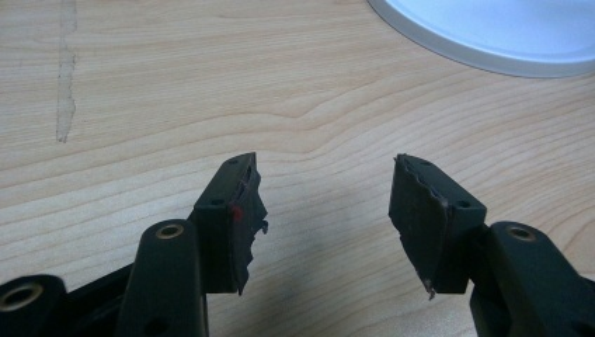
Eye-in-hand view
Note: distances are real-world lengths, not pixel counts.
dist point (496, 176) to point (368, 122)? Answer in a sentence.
A string stretched from point (496, 176) to point (368, 122) would measure 7.3 centimeters.
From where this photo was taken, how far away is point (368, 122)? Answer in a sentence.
The depth of point (368, 122) is 17.5 centimeters.
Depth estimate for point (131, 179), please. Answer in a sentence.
Point (131, 179) sits 14.6 centimeters from the camera.
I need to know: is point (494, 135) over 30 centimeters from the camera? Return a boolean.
False
